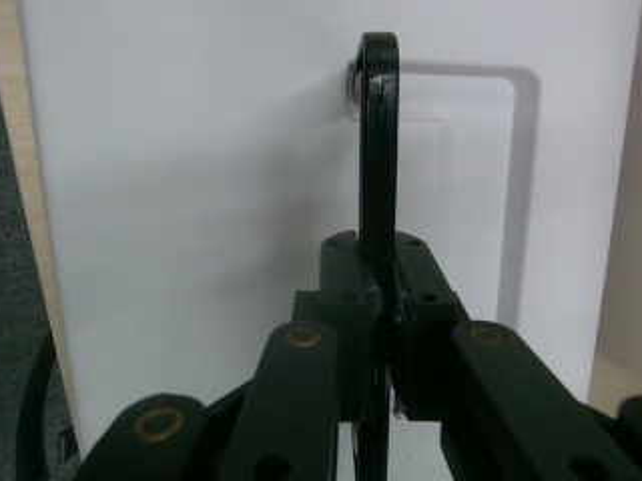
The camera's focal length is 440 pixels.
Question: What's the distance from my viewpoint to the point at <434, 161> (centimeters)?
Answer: It's 19.7 centimeters away.

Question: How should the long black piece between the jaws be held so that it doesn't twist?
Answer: Keep the jaws closed firmly on both of its sides and move it slowly.

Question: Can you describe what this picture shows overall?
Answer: A black robot gripper reaches up from the bottom of the view over a plain white surface, with a long black piece with a rounded end between its jaws. The shadow of that piece and the gripper falls on the white surface. Light wood shows along the left edge, with dark grey carpet beyond it.

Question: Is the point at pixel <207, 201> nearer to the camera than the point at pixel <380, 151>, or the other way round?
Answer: the point at pixel <380, 151>

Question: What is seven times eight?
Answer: Seven times eight is fifty-six.

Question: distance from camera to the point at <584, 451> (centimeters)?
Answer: 5.0 centimeters.

